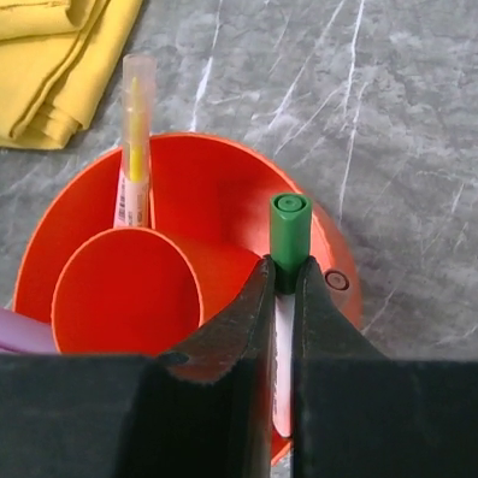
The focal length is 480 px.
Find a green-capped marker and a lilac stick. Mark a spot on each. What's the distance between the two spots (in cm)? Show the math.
Green-capped marker: pixel (289, 229), depth ≈ 13.1 cm
Lilac stick: pixel (1, 329), depth ≈ 18.7 cm
Gap across the image ≈ 12.4 cm
Depth gap = 18.7 - 13.1 = 5.6 cm
Straight-line distance = √(gap across the image² + depth gap²) = √(12.4² + 5.6²) = 13.6 cm
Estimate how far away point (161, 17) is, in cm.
33.7
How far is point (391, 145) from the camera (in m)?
0.279
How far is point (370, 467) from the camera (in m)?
0.029
